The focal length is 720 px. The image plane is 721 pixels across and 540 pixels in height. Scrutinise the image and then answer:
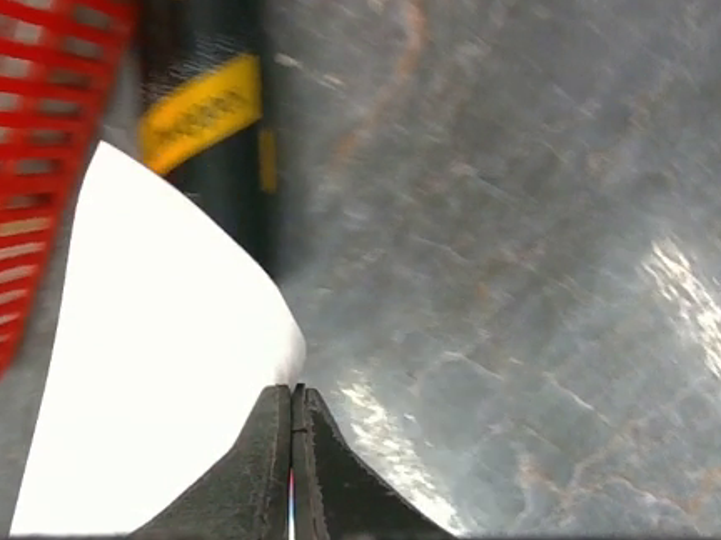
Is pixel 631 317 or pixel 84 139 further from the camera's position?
pixel 84 139

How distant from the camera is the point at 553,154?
0.997ft

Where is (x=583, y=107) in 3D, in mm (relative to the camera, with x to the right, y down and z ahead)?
(88, -64, 299)

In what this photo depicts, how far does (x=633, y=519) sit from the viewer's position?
0.30 meters

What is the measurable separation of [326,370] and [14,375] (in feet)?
0.65

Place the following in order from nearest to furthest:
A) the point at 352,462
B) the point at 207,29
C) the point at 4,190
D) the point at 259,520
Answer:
1. the point at 259,520
2. the point at 352,462
3. the point at 207,29
4. the point at 4,190

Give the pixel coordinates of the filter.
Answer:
(149,369)

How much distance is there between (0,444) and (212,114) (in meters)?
0.26

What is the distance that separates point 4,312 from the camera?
0.36 m

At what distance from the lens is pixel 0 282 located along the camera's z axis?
1.142 ft

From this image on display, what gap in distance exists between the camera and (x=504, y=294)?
31.4cm

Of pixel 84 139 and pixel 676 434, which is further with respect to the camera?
pixel 84 139

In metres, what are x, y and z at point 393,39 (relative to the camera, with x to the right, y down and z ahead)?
(0.013, -0.100, 0.321)

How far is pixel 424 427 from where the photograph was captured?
32.8 centimetres

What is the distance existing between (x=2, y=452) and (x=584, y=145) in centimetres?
36.2

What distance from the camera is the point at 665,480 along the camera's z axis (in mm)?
299

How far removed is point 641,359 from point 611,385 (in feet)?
0.05

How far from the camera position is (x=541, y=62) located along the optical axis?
303 millimetres
